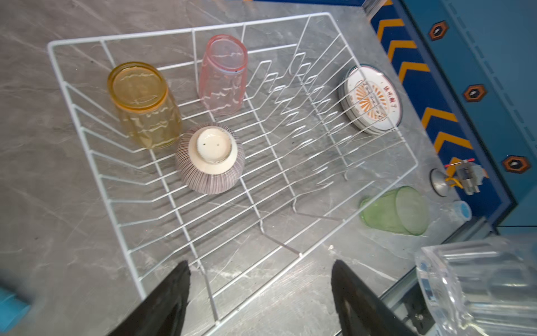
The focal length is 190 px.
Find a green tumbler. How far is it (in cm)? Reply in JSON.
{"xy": [398, 214], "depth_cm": 33.0}
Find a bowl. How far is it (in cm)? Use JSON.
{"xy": [209, 155], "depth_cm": 26.3}
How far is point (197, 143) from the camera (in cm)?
25.8
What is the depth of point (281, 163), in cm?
38.6
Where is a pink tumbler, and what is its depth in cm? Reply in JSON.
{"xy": [222, 78], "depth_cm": 27.6}
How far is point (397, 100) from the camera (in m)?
0.503
